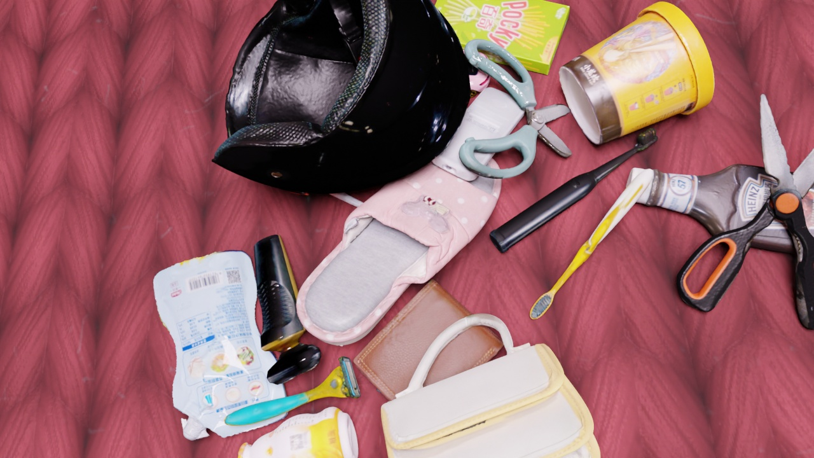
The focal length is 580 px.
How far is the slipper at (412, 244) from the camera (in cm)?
59.7
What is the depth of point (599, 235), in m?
0.577
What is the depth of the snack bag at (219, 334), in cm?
61.3
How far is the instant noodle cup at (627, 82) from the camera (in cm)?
60.9
